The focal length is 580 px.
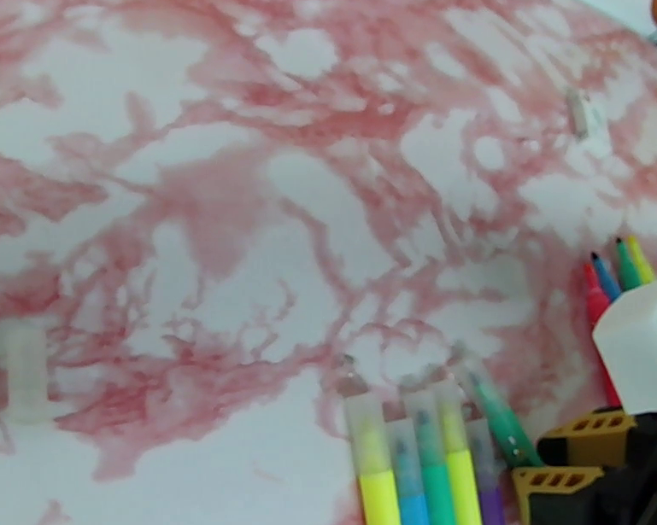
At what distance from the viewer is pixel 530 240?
35.5 cm

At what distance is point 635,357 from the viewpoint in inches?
7.67

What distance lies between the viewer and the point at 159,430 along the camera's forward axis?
0.21 meters

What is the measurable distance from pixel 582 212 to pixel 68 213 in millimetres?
342

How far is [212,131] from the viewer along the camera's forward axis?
0.892ft

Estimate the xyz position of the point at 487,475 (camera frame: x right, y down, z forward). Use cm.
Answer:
(8.1, 10.3, 26.5)

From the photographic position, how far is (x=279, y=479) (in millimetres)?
229

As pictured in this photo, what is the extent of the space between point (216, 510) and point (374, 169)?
190mm

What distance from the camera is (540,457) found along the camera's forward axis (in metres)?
0.29

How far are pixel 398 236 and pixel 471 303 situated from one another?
5.5cm

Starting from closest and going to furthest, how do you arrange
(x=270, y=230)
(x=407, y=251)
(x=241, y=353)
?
(x=241, y=353) → (x=270, y=230) → (x=407, y=251)

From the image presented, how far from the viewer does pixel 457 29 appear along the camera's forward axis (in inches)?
15.85

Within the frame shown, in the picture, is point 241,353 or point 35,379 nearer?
point 35,379

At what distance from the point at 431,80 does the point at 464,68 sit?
41 millimetres

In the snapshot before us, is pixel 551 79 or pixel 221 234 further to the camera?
pixel 551 79

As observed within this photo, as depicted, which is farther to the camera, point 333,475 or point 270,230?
point 270,230

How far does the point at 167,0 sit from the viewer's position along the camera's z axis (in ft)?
0.95

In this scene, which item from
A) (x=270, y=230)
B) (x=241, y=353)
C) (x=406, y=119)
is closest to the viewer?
(x=241, y=353)

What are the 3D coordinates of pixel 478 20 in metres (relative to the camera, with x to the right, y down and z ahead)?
(0.125, -0.195, 0.424)

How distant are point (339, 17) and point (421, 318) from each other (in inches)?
7.68

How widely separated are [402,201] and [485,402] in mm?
115

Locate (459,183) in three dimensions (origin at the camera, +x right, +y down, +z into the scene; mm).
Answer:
(79, -47, 339)

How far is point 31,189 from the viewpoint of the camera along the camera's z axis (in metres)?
0.22
